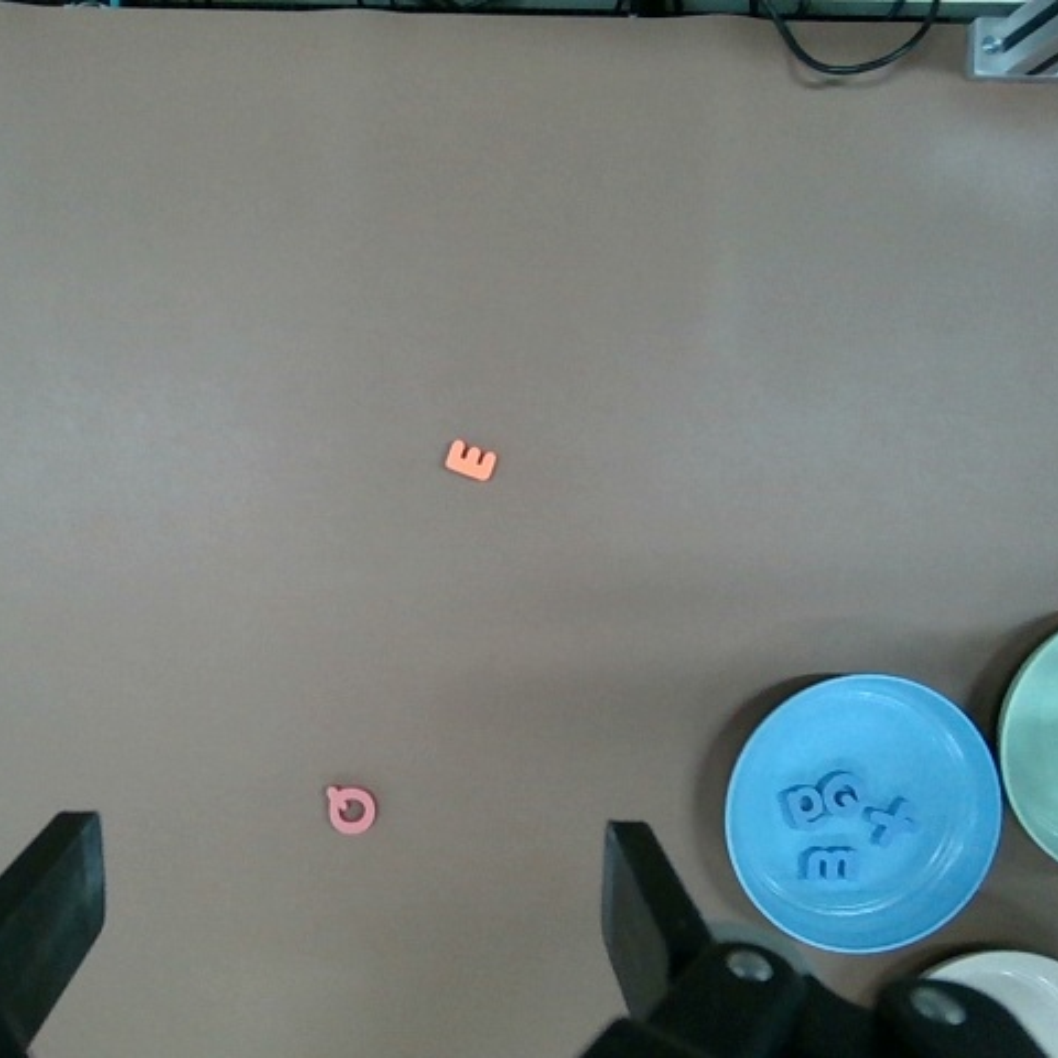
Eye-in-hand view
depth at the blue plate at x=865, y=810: 24 in
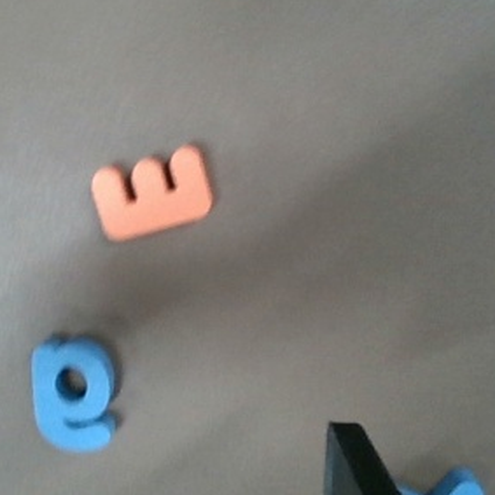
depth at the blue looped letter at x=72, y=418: 8 in
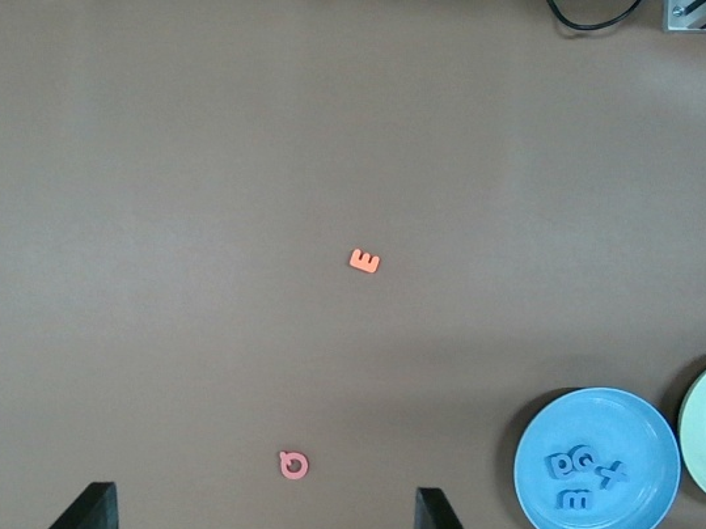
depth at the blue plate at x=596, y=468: 24 in
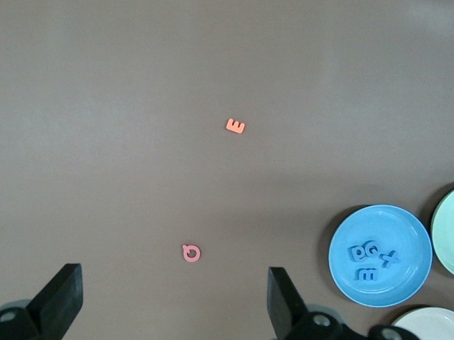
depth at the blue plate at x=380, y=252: 24 in
